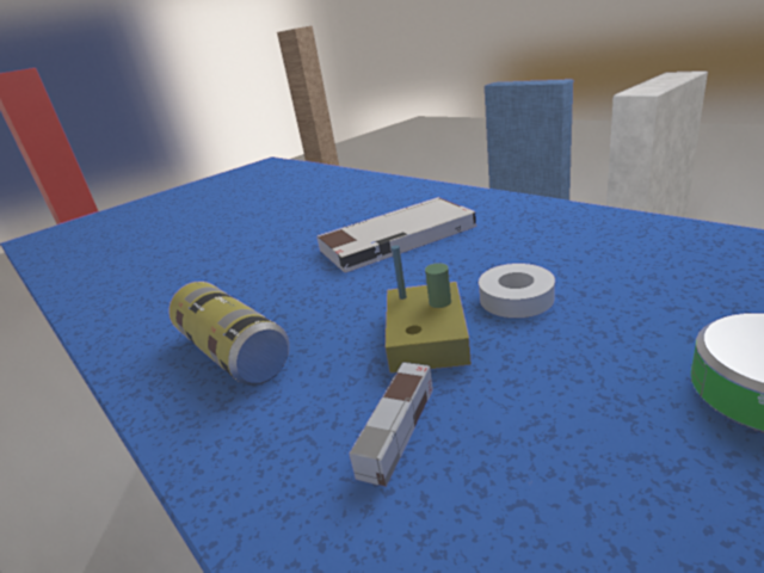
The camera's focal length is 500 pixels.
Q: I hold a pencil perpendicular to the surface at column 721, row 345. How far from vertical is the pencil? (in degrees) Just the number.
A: 0
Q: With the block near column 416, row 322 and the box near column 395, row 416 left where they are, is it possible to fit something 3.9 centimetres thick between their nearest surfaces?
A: Nope
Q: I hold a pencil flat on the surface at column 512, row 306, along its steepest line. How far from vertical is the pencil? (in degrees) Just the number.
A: 0
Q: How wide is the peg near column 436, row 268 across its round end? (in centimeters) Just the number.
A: 1.9
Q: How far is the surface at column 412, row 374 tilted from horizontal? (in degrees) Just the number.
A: 0
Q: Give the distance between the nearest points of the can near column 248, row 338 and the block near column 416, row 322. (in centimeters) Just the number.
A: 8.0
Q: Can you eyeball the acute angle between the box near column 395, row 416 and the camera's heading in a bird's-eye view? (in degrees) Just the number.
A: 28
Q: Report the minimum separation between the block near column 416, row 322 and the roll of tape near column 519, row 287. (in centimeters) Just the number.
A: 2.0
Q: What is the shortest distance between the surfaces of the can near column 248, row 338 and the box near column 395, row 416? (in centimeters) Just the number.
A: 10.1
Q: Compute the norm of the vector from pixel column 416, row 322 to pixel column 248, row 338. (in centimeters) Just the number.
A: 13.1
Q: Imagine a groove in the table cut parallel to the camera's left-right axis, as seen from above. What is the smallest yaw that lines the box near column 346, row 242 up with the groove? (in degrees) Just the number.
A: 27
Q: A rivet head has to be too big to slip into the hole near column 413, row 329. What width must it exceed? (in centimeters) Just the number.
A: 1.3
